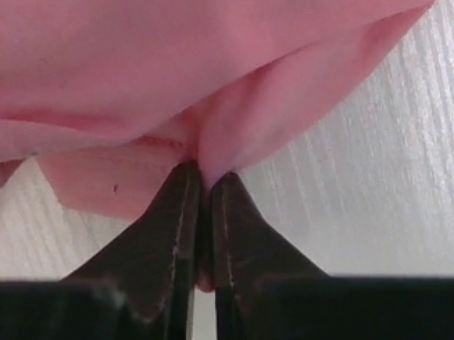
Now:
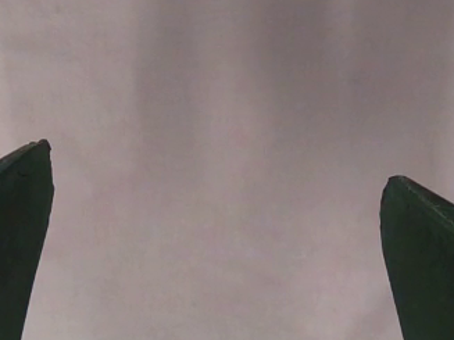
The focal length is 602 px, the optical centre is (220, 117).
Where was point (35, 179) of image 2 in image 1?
on the gripper
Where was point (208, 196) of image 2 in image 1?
hidden
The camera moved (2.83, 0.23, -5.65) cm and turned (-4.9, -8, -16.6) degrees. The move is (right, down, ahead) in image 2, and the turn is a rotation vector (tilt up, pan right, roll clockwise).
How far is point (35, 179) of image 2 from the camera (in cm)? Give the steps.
Match in image 1: it moves with the camera, so can't triangulate
Depth ≈ 14.2 cm
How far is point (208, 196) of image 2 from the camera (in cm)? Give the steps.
Match in image 1: hidden, so can't triangulate
Depth ≈ 21.2 cm
